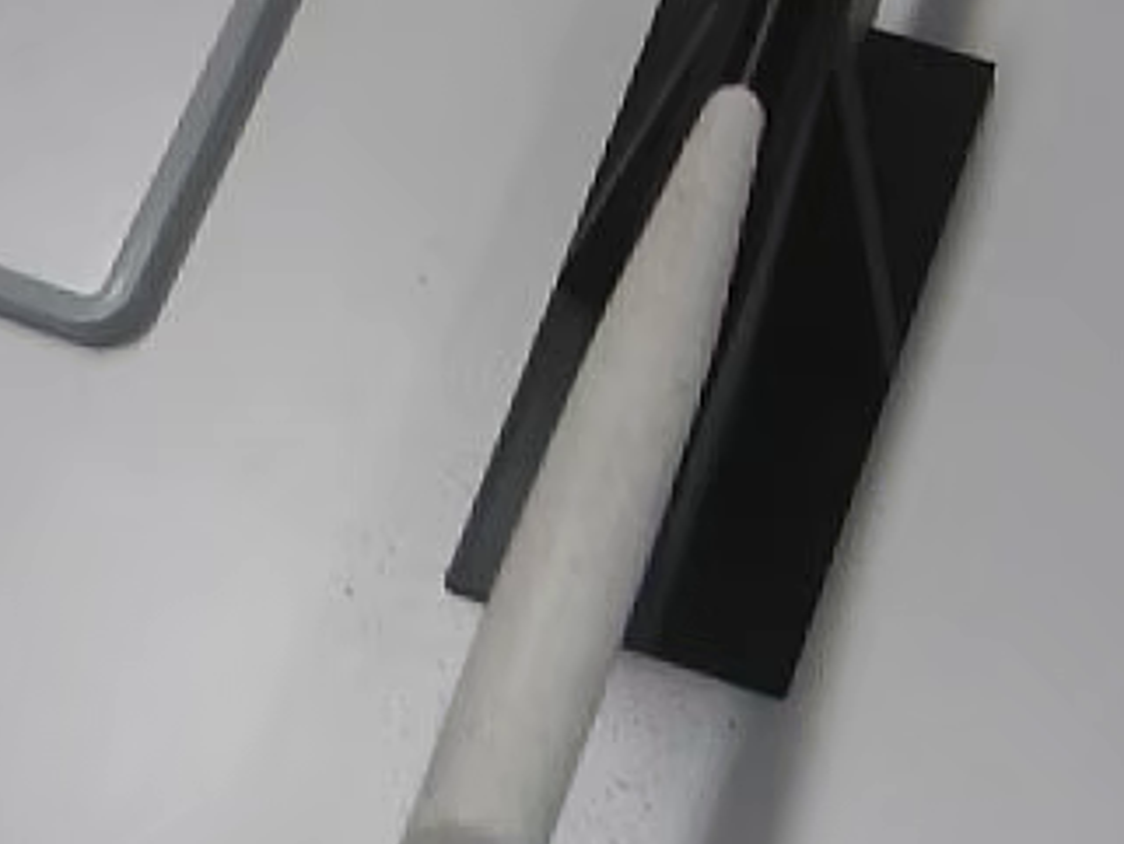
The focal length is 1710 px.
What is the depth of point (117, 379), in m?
0.388
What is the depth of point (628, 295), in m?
0.236
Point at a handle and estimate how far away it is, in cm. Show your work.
Location: (530, 691)
Edge pixels: (529, 502), (651, 545)
Size in the image = sqrt((651 - 529)^2 + (545 - 502)^2) = 129 px
Actual size: about 1.7 cm
Distance = focal length * actual size / size in the image = 1710 * 1.7 / 129 = 22.5 cm
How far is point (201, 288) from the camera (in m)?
0.392
